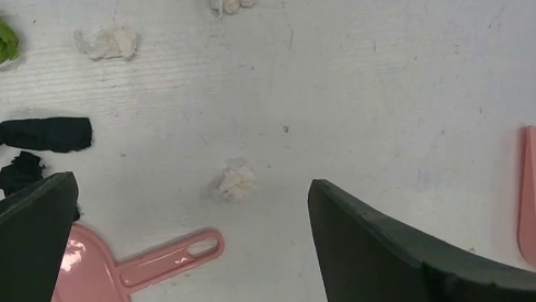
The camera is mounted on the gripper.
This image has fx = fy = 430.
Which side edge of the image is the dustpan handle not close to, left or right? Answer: right
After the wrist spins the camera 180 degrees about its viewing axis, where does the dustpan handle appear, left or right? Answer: right
